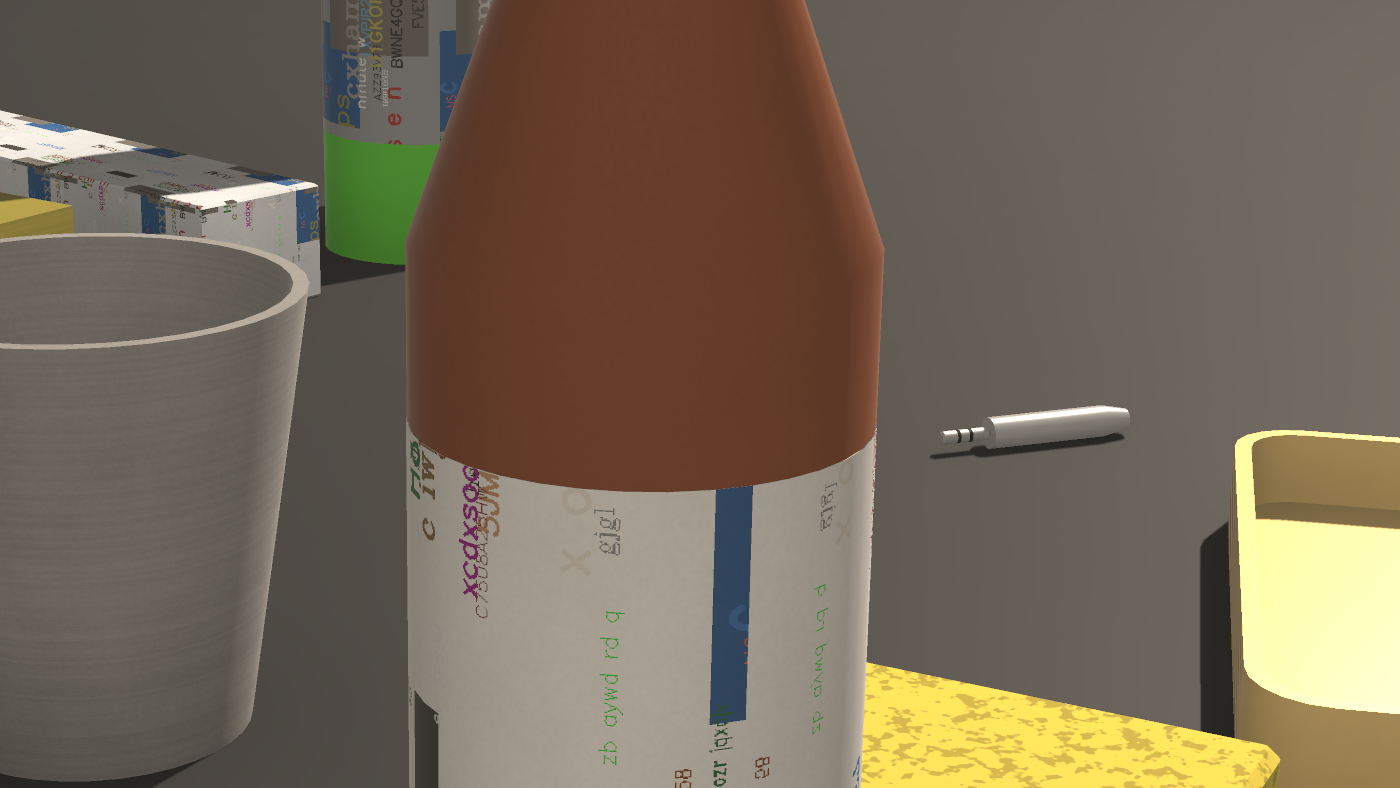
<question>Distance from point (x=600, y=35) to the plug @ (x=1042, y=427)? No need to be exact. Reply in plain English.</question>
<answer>That's roughly 41 cm.</answer>
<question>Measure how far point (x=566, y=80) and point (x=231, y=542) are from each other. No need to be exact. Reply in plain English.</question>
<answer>21 cm</answer>
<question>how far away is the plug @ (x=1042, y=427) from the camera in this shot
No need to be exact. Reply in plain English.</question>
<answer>Maybe 70 cm.</answer>
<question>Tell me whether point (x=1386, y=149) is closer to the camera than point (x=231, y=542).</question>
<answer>No.</answer>
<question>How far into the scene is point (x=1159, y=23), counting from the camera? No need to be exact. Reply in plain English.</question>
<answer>Maybe 140 cm.</answer>
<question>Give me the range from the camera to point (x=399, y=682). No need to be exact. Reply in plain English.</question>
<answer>Close to 55 cm.</answer>
